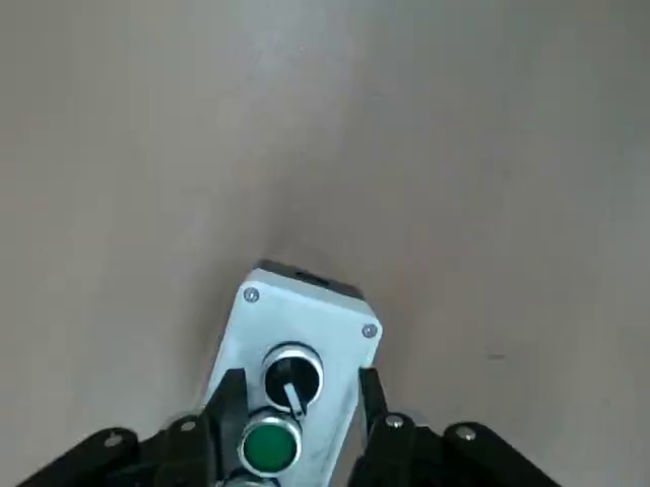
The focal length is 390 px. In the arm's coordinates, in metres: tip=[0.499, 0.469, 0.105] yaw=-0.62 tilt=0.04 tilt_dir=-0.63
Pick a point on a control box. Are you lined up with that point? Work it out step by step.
Control box: at (293, 374)
Where the gripper would land: (305, 364)
Gap right in the picture ≈ -0.005 m
Gap up in the picture ≈ -0.005 m
Picture right, in the arm's axes = (cos(yaw), sin(yaw)) = (cos(-0.62), sin(-0.62)) = (0.814, -0.581)
Picture up, in the arm's axes = (-sin(yaw), cos(yaw)) = (0.581, 0.814)
Move = gap right × picture right + gap up × picture up = -0.005 × (0.814, -0.581) + (-0.005) × (0.581, 0.814) = (-0.007, -0.001) m
Target = tip + move = (0.499, 0.469) + (-0.007, -0.001) = (0.492, 0.468) m
Distance to move = √((-0.007)² + (-0.001)²) = 0.007 m
Lined up (within 0.02 m)? 0.007 < 0.02, so yes
